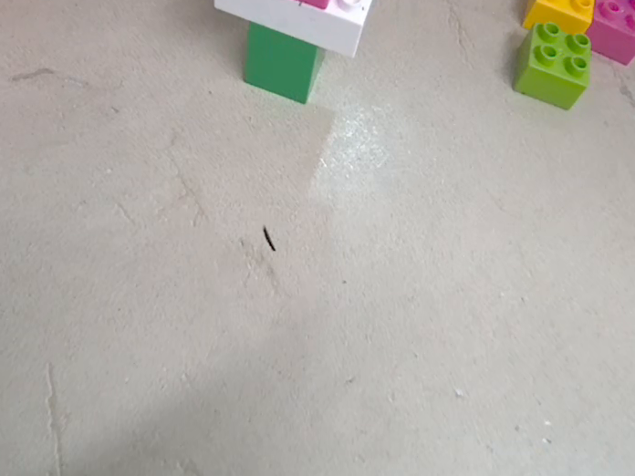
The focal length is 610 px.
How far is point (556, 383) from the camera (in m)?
0.25
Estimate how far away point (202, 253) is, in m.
0.25
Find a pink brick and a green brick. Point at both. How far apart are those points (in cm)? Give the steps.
Pink brick: at (619, 30), depth ≈ 33.6 cm
Green brick: at (552, 79), depth ≈ 31.2 cm
Gap across the image ≈ 5.4 cm
Depth gap = 33.6 − 31.2 = 2.4 cm
Total distance = √(gap across the image² + depth gap²) = √(5.4² + 2.4²) = 5.9 cm
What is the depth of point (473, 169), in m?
0.29
